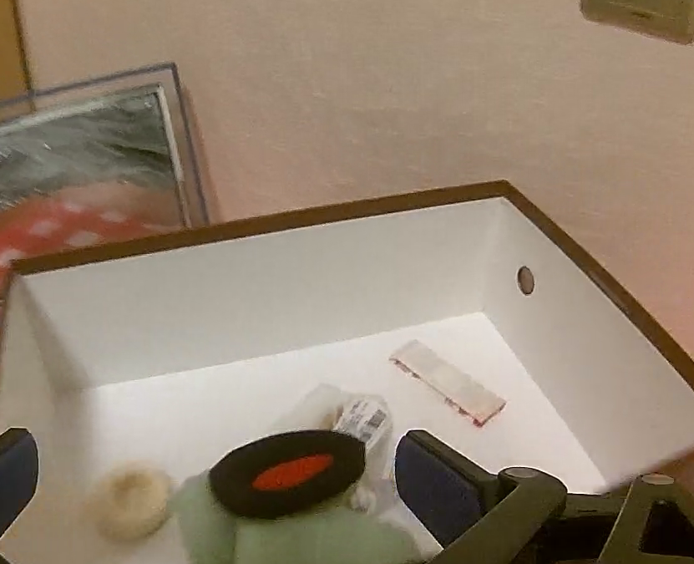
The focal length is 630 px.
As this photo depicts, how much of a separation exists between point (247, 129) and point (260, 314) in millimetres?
181

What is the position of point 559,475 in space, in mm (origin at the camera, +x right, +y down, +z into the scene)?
(139, 119, 369)

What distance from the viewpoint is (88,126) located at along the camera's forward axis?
1.494ft

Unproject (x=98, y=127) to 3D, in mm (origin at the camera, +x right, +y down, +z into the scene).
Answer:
(-194, -125, 460)

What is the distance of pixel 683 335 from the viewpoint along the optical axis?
1.484ft

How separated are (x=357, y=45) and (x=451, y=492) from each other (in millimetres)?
389

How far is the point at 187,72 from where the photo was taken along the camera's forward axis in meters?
0.506

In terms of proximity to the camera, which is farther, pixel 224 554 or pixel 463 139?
pixel 463 139

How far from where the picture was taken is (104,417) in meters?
0.389

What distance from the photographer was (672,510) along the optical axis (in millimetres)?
88

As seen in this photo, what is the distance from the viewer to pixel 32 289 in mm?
350

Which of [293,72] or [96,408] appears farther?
[293,72]

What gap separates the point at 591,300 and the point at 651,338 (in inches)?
2.17

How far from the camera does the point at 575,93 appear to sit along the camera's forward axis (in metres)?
0.401

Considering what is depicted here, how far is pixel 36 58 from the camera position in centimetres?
55.6

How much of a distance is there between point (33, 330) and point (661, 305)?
45.5 cm

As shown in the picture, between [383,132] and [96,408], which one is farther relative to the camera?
[383,132]

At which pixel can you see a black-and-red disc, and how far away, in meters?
(286,471), 0.315 meters
